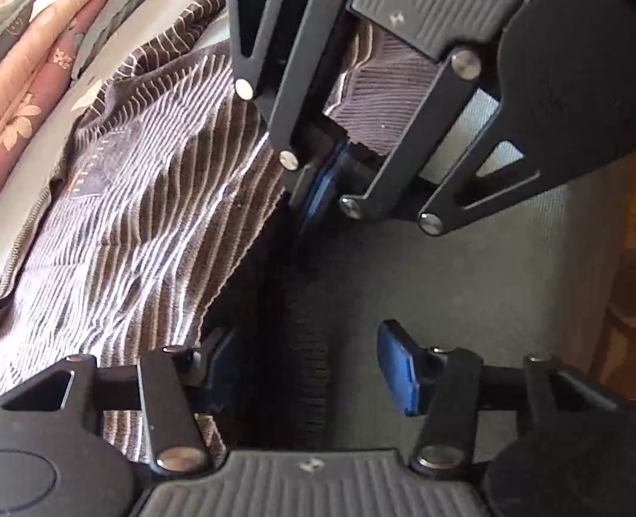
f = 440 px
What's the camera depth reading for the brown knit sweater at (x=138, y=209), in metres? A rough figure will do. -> 0.29
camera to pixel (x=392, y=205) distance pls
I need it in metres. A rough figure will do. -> 0.13
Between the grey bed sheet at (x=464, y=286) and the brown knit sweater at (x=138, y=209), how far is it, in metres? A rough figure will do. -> 0.23
